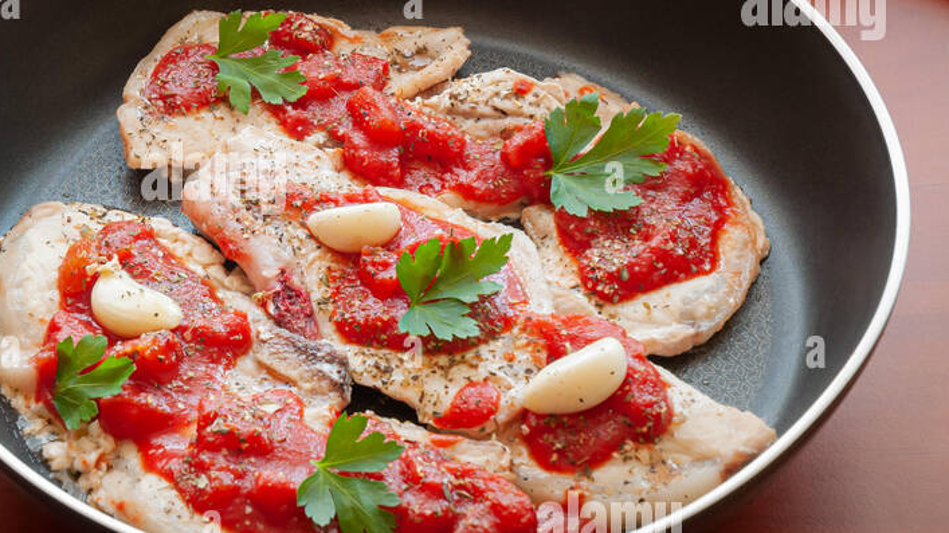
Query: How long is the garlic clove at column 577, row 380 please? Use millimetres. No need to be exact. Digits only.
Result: 31
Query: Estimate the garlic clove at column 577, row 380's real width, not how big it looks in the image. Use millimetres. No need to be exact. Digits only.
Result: 15
